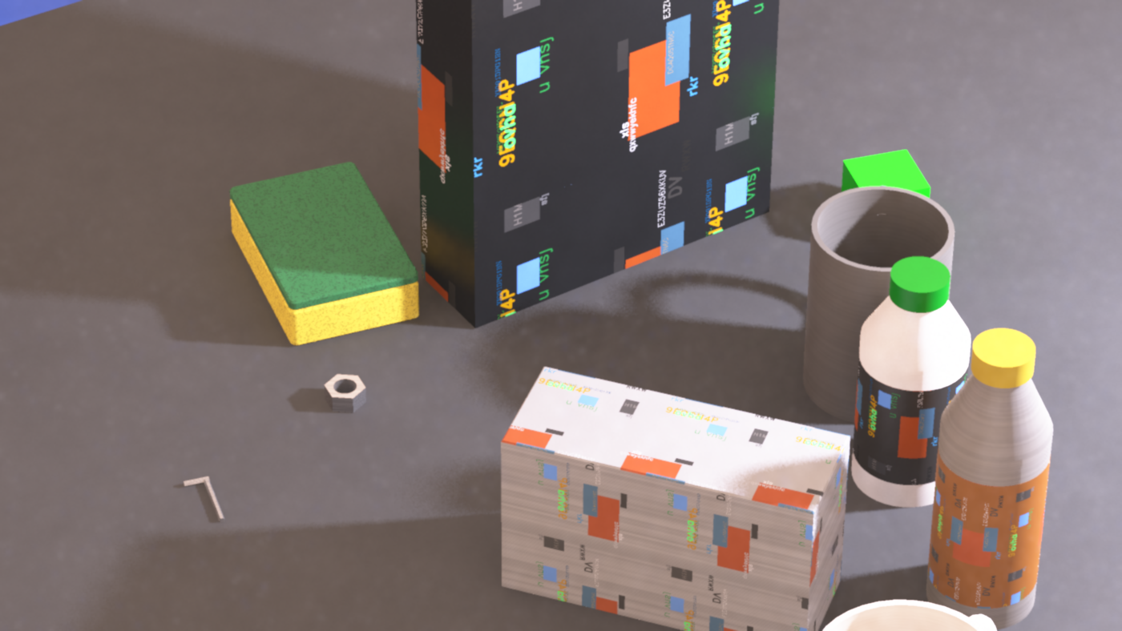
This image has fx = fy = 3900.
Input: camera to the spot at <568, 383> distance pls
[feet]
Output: 6.4 ft
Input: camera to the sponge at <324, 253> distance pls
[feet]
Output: 7.0 ft
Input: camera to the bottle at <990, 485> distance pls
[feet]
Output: 6.2 ft
